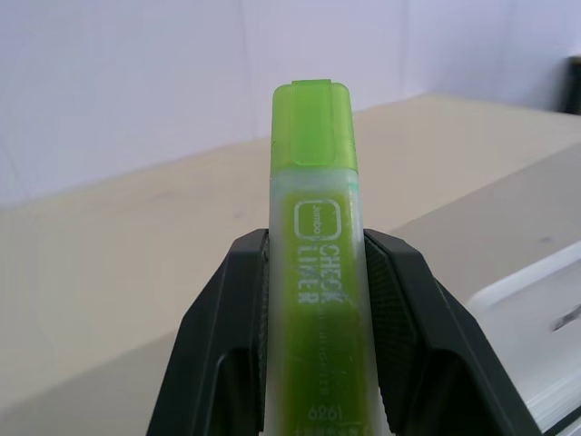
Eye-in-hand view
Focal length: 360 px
### If I'm looking through this camera, how far away is the surface at (450, 309)? Use mm.
65

### Tell me how far into the scene the surface at (328, 136) sits, measured from the camera. Use mm.
100

### Identify whichever of the surface at (418, 31) and the surface at (299, 98) lies farther from the camera.
surface at (418, 31)

### Say the depth of the surface at (365, 271). Use mm.
85

### Which lies at a shorter distance from the camera: the surface at (276, 104) or the surface at (347, 375)?
surface at (347, 375)

### Not the pixel distance, the real one: how far is the surface at (347, 375) from the surface at (328, 136)? Use mm.
61

